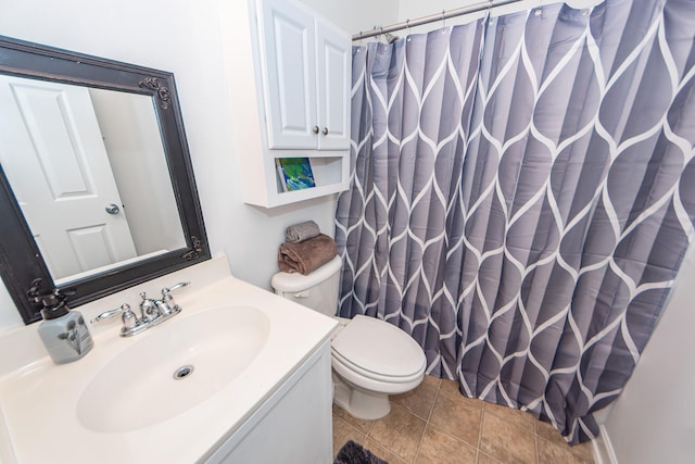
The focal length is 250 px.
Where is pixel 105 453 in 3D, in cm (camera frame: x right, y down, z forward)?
(-43, 39, 45)

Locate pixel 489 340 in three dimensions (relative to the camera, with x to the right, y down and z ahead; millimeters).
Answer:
(732, 561, 1315)

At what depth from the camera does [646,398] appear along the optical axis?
3.11 feet

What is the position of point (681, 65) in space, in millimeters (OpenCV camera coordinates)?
(1052, -524, 803)

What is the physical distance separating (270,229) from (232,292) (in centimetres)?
34

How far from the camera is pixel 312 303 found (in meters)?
1.23

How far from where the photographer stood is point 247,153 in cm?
93

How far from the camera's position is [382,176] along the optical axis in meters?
1.38

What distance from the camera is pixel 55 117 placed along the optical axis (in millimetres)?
597

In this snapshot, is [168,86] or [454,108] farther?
[454,108]

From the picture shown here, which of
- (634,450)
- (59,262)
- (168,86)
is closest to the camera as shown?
(59,262)

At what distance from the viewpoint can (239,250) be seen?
3.50 ft

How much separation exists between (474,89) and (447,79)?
125 millimetres

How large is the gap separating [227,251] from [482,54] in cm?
133

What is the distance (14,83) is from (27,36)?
0.10m

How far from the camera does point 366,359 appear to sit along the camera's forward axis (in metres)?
1.12

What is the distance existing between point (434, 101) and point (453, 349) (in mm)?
1307

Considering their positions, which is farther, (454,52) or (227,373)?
(454,52)

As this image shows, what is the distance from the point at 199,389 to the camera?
2.30 feet

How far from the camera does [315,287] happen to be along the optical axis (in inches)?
47.6

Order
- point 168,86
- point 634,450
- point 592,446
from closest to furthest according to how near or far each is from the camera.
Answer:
point 168,86 < point 634,450 < point 592,446

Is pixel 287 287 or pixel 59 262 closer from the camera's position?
pixel 59 262

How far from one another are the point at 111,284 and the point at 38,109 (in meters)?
0.45
